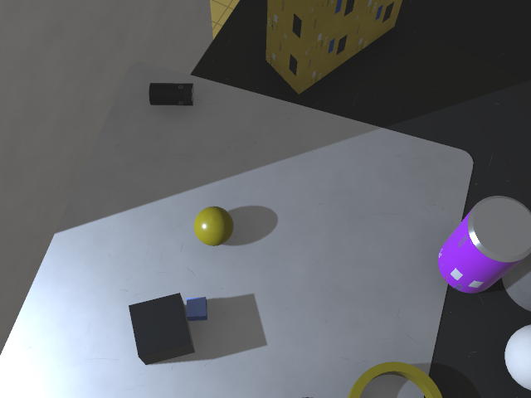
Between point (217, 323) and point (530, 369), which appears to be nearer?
point (530, 369)

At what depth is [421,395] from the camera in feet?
2.334

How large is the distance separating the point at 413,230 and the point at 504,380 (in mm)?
181

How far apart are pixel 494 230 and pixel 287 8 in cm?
30.6

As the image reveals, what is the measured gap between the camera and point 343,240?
0.773 meters

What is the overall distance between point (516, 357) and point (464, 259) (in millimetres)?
107

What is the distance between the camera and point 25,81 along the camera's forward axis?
937 millimetres

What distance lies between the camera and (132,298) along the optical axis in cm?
74.4

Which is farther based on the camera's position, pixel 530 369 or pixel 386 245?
pixel 386 245

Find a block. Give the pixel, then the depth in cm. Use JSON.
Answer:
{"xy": [161, 329], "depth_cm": 68.0}

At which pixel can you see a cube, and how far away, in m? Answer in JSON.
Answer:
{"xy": [197, 308], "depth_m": 0.721}

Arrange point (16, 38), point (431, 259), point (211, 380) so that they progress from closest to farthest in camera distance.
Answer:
point (211, 380), point (431, 259), point (16, 38)

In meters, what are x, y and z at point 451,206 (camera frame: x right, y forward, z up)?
(0.210, 0.790, -0.008)

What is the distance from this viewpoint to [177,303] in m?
0.690

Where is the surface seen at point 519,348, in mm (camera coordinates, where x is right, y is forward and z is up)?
(247, 679, -145)

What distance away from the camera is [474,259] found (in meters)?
0.666

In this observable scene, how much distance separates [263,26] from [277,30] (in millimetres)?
105

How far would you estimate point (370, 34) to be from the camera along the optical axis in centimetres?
84.7

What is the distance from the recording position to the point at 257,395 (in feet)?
2.324
